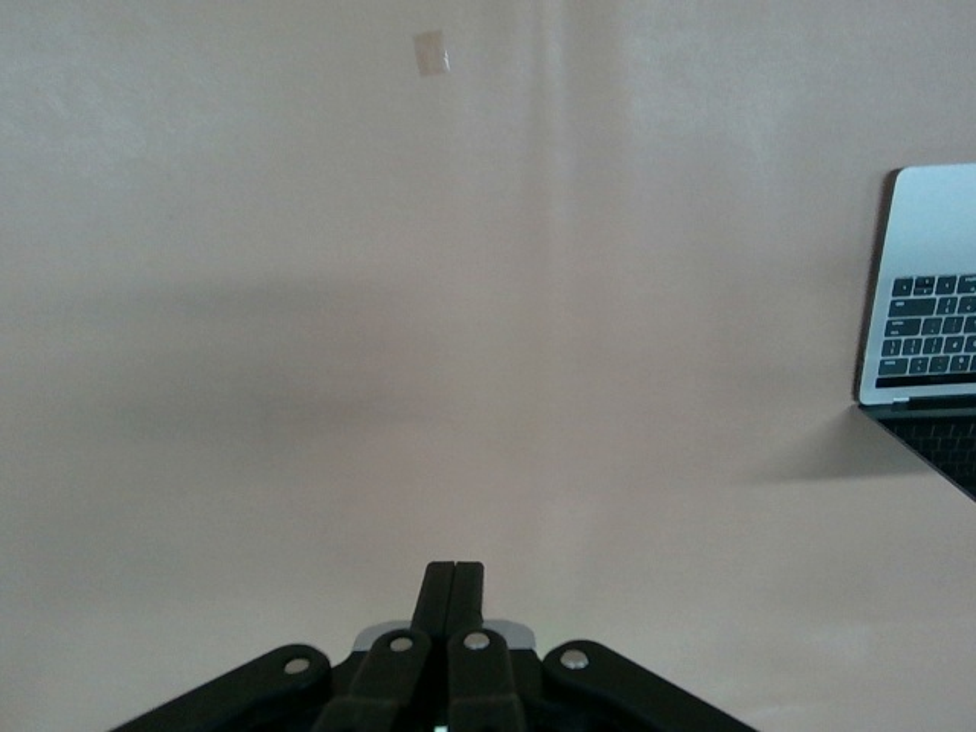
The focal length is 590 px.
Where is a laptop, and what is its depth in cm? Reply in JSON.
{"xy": [917, 365], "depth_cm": 53.5}
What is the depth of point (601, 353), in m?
0.526
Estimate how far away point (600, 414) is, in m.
0.546
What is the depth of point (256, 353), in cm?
51.9
